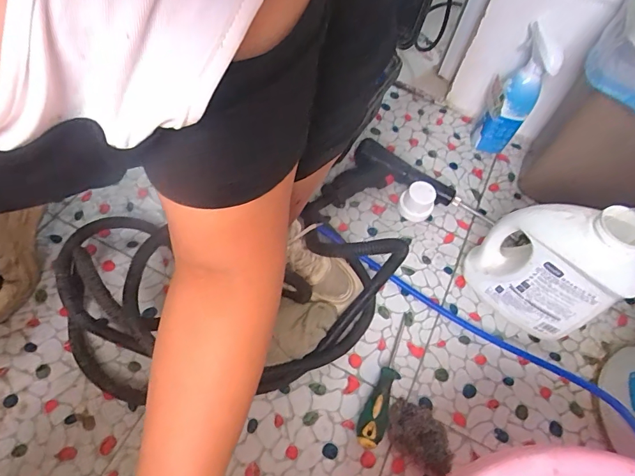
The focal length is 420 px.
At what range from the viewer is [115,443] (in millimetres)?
510

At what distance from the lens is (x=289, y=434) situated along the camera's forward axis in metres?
0.532

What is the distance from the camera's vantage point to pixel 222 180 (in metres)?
0.257

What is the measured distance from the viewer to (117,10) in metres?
0.161

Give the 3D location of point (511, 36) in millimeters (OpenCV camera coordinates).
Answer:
(281, -293, 611)

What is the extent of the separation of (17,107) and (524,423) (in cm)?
61.3

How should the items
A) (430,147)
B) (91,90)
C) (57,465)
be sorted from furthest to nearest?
1. (430,147)
2. (57,465)
3. (91,90)

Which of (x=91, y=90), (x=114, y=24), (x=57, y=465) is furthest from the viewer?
(x=57, y=465)

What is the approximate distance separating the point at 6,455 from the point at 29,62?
1.705ft

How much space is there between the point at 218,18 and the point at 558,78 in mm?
619

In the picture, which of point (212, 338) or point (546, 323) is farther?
point (546, 323)

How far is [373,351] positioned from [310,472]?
6.80 inches

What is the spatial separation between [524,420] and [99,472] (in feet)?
1.729

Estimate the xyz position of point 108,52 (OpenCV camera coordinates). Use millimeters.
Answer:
(-86, -76, 174)

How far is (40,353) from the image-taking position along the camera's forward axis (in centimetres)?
55.4

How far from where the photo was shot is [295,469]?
515mm

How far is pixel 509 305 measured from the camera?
1.903 ft

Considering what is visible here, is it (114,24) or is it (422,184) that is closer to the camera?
(114,24)

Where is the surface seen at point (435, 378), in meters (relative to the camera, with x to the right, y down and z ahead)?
(0.160, 0.192, 0.574)

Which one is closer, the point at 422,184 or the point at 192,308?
the point at 192,308

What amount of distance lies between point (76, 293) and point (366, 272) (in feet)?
1.307

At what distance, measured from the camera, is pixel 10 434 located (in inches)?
19.87

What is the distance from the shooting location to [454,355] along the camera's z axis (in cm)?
59.3
